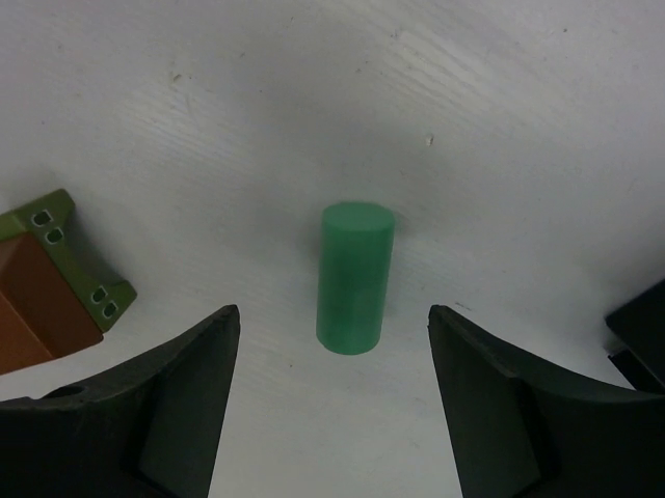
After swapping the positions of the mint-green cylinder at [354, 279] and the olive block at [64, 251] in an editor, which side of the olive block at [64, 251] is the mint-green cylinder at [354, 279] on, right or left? Left
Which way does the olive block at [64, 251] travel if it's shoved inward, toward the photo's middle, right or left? Right
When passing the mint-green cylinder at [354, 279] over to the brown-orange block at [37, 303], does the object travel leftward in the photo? Yes
